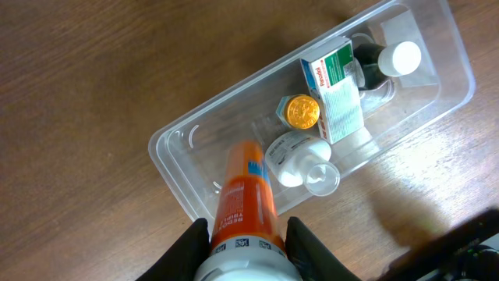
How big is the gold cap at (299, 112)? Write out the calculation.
Physical span ≈ 3.9 cm
Edges: (284, 112), (319, 112)
Span in the image = 319 − 284 = 35 px
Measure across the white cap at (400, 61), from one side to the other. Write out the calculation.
Physical span ≈ 2.8 cm
Edges: (396, 44), (403, 74)
Span in the image = √((403 − 396)² + (74 − 44)²) = 31 px
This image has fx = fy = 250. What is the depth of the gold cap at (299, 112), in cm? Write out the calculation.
Distance = focal length × physical span ÷ span in the image = 250 × 3.9 ÷ 35 = 27.9 cm
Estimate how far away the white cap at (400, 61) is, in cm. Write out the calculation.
Distance = focal length × physical span ÷ span in the image = 250 × 2.8 ÷ 31 = 22.6 cm
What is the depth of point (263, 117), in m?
0.341
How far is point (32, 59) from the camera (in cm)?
30.7
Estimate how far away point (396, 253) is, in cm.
39.2
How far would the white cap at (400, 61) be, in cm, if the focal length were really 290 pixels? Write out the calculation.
Distance = focal length × physical span ÷ span in the image = 290 × 2.8 ÷ 31 = 26.2 cm
